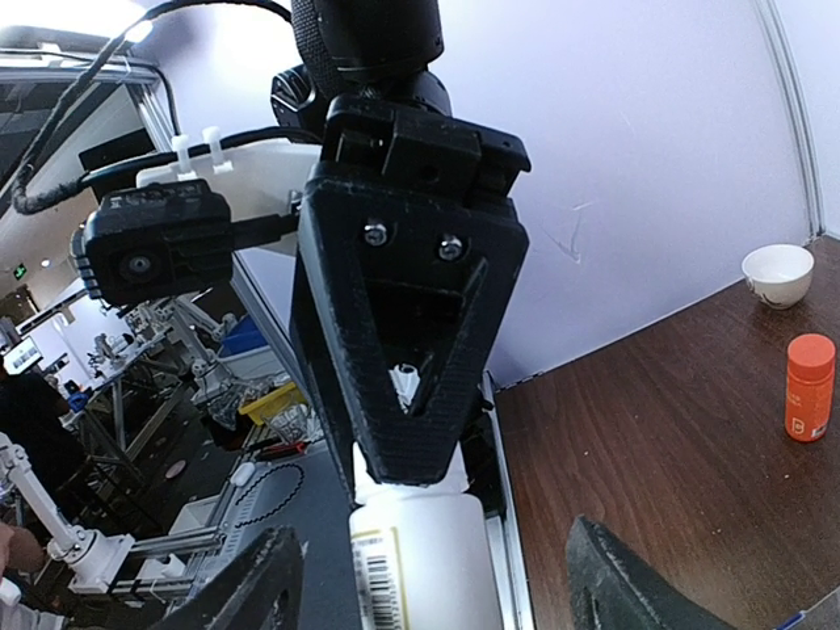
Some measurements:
Q1. If x increases rightward in the image, is the image x of the small bottle at 811,353 minus the image x of the white bottle at 421,547 negative or positive?
A1. positive

Q2. Trading the positions of the small bottle at 811,353 and the white bottle at 421,547, which of them, the white bottle at 421,547 or the small bottle at 811,353, moves to the right?
A2. the white bottle

